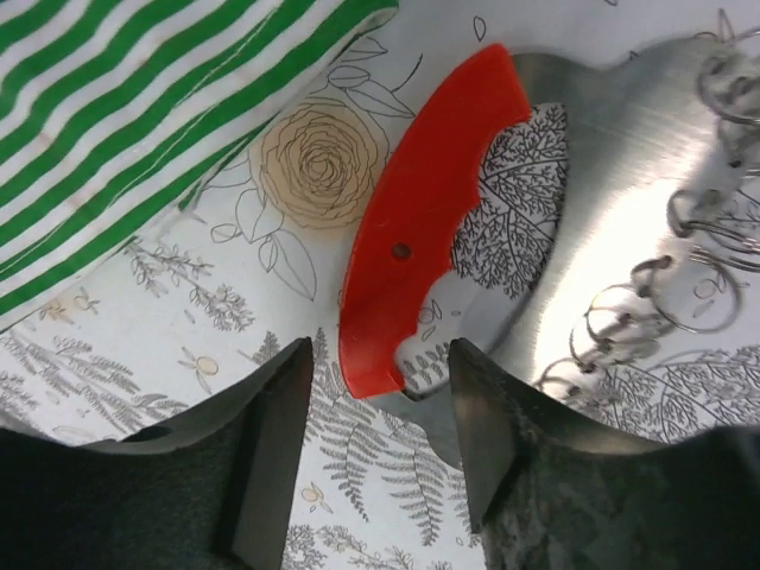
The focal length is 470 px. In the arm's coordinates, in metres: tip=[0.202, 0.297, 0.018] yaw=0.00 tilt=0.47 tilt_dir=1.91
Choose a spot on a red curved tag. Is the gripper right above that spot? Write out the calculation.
Red curved tag: pixel (425, 192)
Spot straight below the gripper: (384, 340)
Gap right in the image: about 0.012 m
Gap up in the image: about 0.050 m
Image right, in the arm's axes = (cos(yaw), sin(yaw)) = (cos(0.00), sin(0.00)) = (1.000, 0.000)
Image up, in the arm's axes = (-sin(yaw), cos(yaw)) = (0.000, 1.000)
Move = gap right * image right + gap up * image up = 0.012 * (1.000, 0.000) + 0.050 * (0.000, 1.000) = (0.012, 0.050) m
New position = tip + move = (0.202, 0.297) + (0.012, 0.050) = (0.214, 0.347) m
Distance to move = sqrt(0.012^2 + 0.050^2) = 0.051 m
Lined up (within 0.02 m)? 0.051 >= 0.02, so no
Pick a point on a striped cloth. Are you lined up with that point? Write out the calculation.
Striped cloth: pixel (131, 97)
Spot straight below the gripper: (384, 340)
Gap right in the image: about -0.063 m
Gap up in the image: about 0.075 m
Image right, in the arm's axes = (cos(yaw), sin(yaw)) = (cos(0.00), sin(0.00)) = (1.000, 0.000)
Image up, in the arm's axes = (-sin(yaw), cos(yaw)) = (0.000, 1.000)
Move = gap right * image right + gap up * image up = -0.063 * (1.000, 0.000) + 0.075 * (0.000, 1.000) = (-0.063, 0.075) m
New position = tip + move = (0.202, 0.297) + (-0.063, 0.075) = (0.139, 0.372) m
Distance to move = sqrt((-0.063)^2 + 0.075^2) = 0.098 m
Lined up (within 0.02 m)? 0.098 >= 0.02, so no
